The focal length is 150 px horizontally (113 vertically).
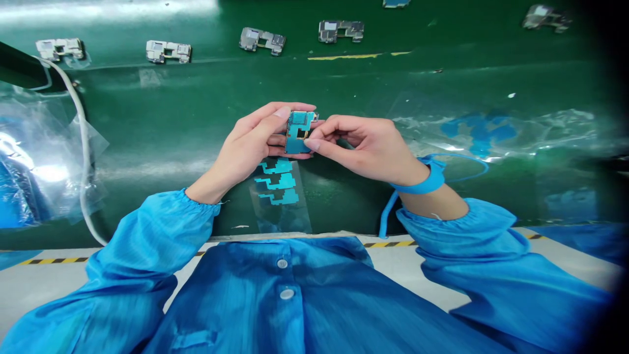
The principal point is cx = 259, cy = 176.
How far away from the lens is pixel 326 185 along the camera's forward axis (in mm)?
261

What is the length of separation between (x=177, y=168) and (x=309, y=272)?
34.5cm

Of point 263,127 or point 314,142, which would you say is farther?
point 314,142

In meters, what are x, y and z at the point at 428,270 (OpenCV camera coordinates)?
(0.289, 0.215, 0.263)

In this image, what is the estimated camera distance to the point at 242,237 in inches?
10.73

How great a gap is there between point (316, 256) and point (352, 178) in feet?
0.70

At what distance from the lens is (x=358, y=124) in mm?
162

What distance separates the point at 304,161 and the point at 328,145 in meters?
0.08

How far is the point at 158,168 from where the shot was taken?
259 mm

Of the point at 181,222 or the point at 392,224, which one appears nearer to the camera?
the point at 181,222

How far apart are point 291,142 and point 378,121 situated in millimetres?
91

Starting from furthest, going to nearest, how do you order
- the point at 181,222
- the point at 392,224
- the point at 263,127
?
the point at 392,224 → the point at 181,222 → the point at 263,127

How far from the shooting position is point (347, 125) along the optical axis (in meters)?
0.17

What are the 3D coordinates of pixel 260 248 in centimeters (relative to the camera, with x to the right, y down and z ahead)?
(-0.2, 21.4, 34.3)

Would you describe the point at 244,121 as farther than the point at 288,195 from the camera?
No

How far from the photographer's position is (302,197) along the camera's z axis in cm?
26.4

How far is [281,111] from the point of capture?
163 millimetres

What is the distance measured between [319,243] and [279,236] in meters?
0.14

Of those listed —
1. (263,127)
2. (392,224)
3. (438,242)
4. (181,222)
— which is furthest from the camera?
(392,224)

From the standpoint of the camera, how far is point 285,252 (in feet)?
1.06

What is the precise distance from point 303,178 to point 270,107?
15.2 centimetres

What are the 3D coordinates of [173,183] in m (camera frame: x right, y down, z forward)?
(-0.149, 0.015, 0.261)

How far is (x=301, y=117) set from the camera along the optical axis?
7.32 inches
